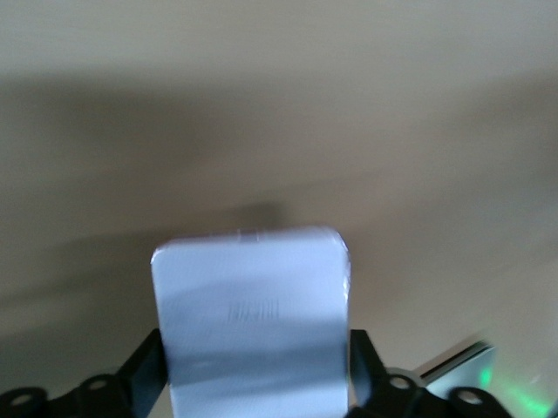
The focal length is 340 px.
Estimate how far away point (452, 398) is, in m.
0.10
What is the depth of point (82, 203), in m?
0.15
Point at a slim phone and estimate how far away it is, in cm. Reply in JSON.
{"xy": [253, 304], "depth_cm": 12.6}
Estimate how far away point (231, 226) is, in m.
0.20
